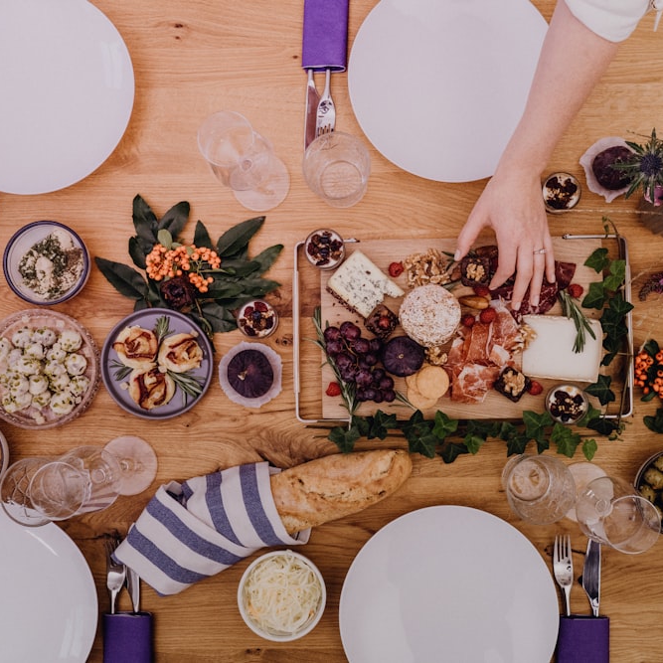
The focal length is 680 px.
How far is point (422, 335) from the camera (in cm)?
83.8
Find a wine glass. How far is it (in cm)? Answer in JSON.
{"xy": [60, 486], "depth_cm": 78.9}
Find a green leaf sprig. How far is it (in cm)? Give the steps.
Location: (180, 290)
Opposite edges: (96, 256), (279, 284)
Apparent size = √((279 − 96)² + (284 − 256)²) = 185 px
Actual size ≈ 23.5 cm
Depth = focal length × actual size / apparent size = 680 × 23.5 / 185 = 86.4 cm
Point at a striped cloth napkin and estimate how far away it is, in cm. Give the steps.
Location: (204, 528)
Opposite edges: (122, 562), (271, 498)
Apparent size = √((271 − 122)² + (562 − 498)²) = 162 px
Actual size ≈ 19.9 cm
Depth = focal length × actual size / apparent size = 680 × 19.9 / 162 = 83.5 cm
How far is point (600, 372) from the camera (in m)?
0.859
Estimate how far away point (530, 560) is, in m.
0.834
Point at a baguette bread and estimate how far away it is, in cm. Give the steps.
Location: (337, 486)
Opposite edges: (274, 505), (412, 461)
Apparent size = √((412 − 274)² + (505 − 461)²) = 145 px
Actual size ≈ 17.7 cm
Depth = focal length × actual size / apparent size = 680 × 17.7 / 145 = 83.0 cm
